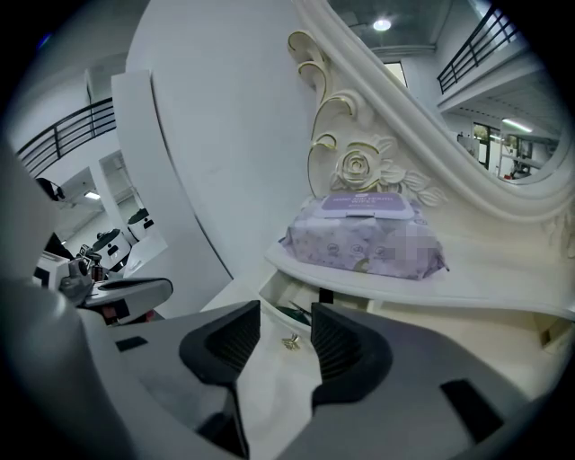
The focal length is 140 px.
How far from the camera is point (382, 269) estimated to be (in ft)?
0.39

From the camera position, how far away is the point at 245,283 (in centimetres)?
29.0

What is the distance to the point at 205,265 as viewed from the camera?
34.76 inches

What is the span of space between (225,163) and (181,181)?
0.53 meters

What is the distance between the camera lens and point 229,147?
1.082ft

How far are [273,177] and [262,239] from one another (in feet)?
0.78

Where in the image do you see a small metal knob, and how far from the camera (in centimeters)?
(292,341), 13.1 centimeters

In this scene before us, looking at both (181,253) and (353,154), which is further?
(181,253)

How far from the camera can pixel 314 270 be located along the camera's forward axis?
158 mm

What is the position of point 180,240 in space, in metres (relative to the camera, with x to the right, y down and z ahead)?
(-0.672, 0.029, 0.723)

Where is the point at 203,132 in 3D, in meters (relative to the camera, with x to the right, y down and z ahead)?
(-0.281, -0.346, 0.348)

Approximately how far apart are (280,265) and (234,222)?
16.36 inches

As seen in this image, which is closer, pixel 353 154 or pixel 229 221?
pixel 353 154

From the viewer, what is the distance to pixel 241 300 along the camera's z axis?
25.1cm

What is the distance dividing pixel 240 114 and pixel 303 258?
1.169ft

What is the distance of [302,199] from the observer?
0.30 metres

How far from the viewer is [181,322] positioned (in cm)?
5.4

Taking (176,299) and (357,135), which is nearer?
(357,135)
